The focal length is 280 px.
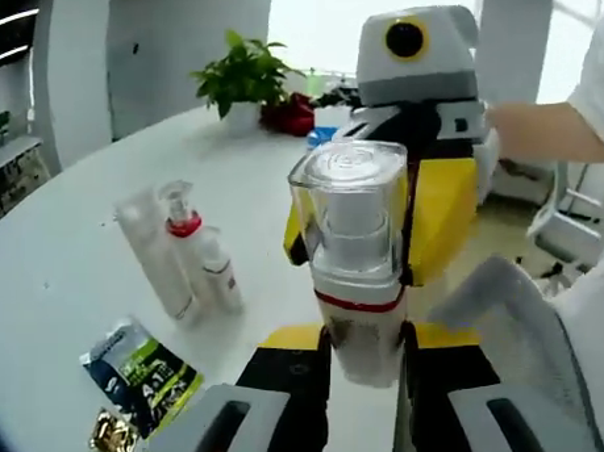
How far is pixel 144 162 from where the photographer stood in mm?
776

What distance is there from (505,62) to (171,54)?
3039mm

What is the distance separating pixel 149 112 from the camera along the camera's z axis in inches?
102.26

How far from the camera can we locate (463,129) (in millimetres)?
109

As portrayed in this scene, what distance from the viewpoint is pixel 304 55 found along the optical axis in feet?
6.540

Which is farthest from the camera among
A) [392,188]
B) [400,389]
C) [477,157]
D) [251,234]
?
[251,234]

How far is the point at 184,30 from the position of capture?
203.9 centimetres

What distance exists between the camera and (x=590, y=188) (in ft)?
4.659

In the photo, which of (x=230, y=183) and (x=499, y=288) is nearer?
(x=499, y=288)

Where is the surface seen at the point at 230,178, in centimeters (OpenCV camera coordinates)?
(-18.1, -11.6, 67.7)

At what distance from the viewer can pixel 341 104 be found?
1.230 meters

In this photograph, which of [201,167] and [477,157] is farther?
[201,167]

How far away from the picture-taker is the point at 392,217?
6.7 cm

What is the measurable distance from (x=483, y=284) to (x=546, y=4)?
8.352 feet

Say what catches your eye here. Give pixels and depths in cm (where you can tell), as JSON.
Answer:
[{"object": "white table", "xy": [57, 262]}, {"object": "white tube", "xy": [154, 255], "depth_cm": 25.7}, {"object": "gold sachet", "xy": [112, 436]}, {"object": "white pump bottle", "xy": [357, 276], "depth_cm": 7.4}, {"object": "green-black sachet", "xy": [149, 368], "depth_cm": 26.9}, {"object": "small red-collared pump bottle", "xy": [203, 262], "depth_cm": 30.2}]

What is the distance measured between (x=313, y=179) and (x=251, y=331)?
306mm

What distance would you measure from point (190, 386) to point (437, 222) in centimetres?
31.3

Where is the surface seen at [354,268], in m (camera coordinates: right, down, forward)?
(0.014, 0.012, 0.075)
